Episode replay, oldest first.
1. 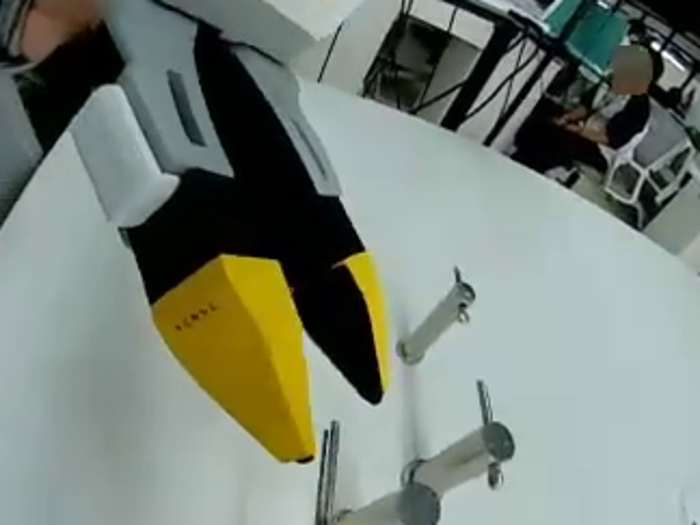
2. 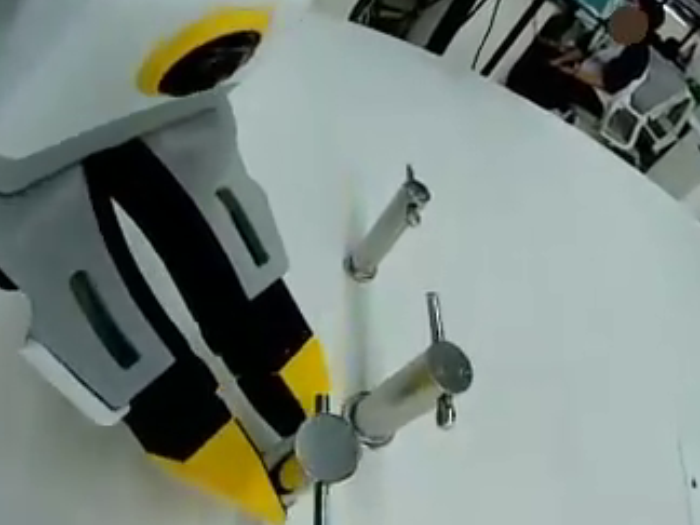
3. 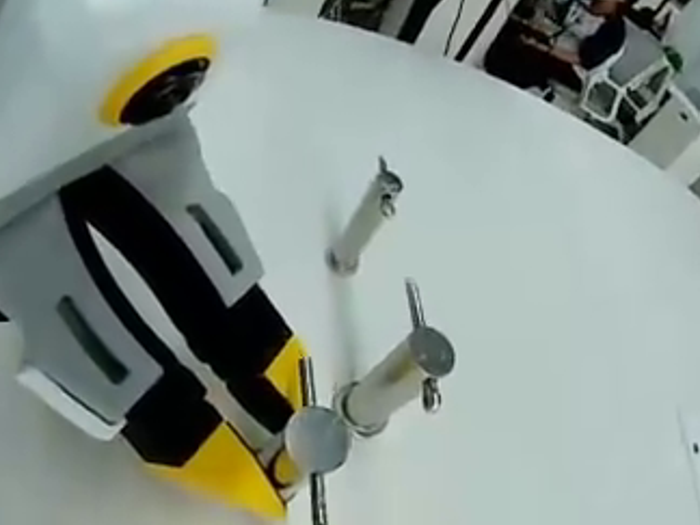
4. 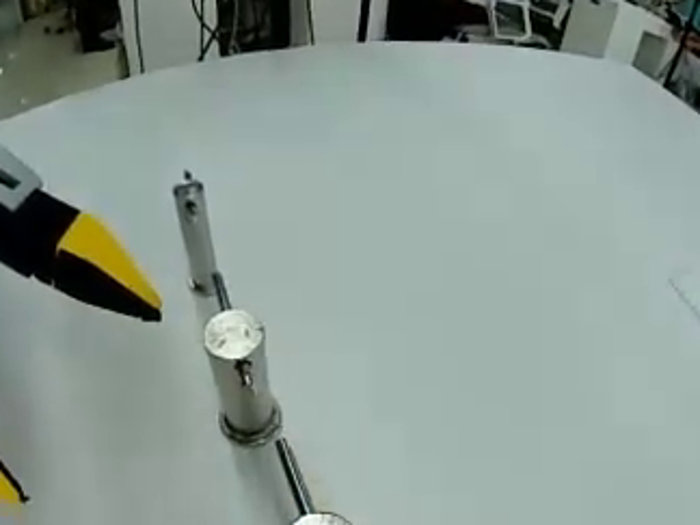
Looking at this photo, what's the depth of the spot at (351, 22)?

Approximately 182.9 cm.

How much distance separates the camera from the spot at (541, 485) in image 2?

I'd estimate 21.4 cm.

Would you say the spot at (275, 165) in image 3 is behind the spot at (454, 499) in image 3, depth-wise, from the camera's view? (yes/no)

Yes

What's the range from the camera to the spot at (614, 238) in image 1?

I'd estimate 59.6 cm.

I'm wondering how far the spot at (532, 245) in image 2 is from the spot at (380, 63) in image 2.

About 22.2 cm apart.

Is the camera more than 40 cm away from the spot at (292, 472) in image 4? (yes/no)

No

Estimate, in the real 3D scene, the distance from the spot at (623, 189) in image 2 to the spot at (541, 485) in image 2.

roughly 48.6 cm

